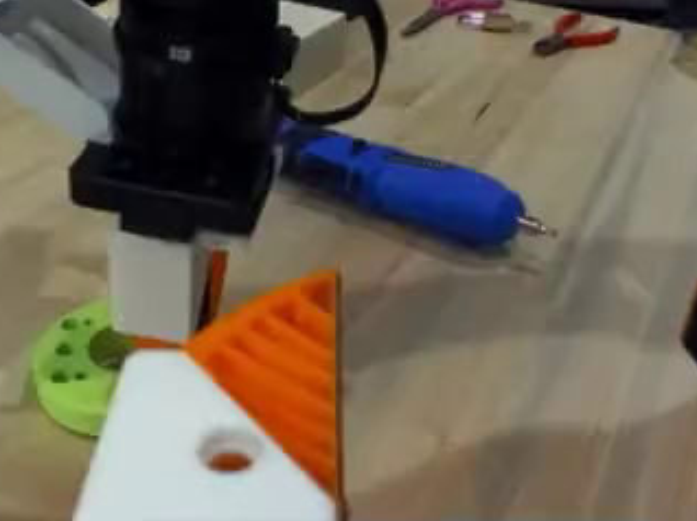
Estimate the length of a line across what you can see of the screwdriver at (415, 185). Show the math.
Actual span ≈ 4.4 cm
Edge pixels: (404, 222), (425, 157)
Span in the image = √((425 − 404)² + (222 − 157)²) = 68 px
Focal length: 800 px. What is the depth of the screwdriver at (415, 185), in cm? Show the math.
Distance from the camera = focal length × actual span ÷ span in the image = 800 × 4.4 ÷ 68 = 51.8 cm
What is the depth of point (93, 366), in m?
0.375
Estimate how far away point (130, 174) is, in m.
0.281
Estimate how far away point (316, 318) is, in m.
0.172
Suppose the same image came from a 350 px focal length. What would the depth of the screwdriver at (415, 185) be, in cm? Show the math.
Distance from the camera = focal length × actual span ÷ span in the image = 350 × 4.4 ÷ 68 = 22.6 cm
